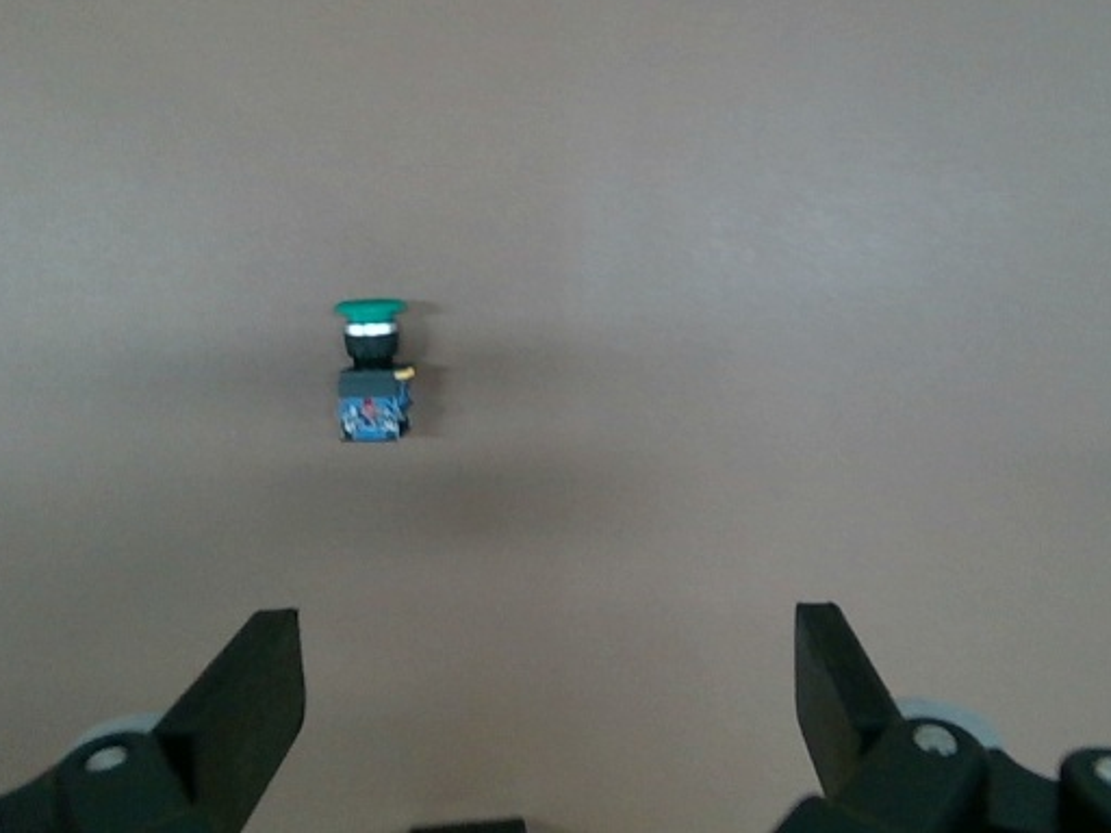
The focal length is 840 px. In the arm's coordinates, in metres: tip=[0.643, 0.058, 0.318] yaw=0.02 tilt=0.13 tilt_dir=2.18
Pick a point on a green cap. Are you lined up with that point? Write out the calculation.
Green cap: pixel (361, 311)
Spot straight below the gripper: (620, 413)
Offset right in the image ≈ -0.141 m
Offset up in the image ≈ 0.061 m
Image right, in the arm's axes = (cos(yaw), sin(yaw)) = (cos(0.02), sin(0.02)) = (1.000, 0.020)
Image up, in the arm's axes = (-sin(yaw), cos(yaw)) = (-0.020, 1.000)
Move = offset right × image right + offset up × image up = -0.141 × (1.000, 0.020) + 0.061 × (-0.020, 1.000) = (-0.142, 0.058) m
New position = tip + move = (0.643, 0.058) + (-0.142, 0.058) = (0.501, 0.116) m
Length of the move = √((-0.142)² + 0.058²) = 0.153 m
Lined up (within 0.02 m)? 0.153 ≥ 0.02, so no
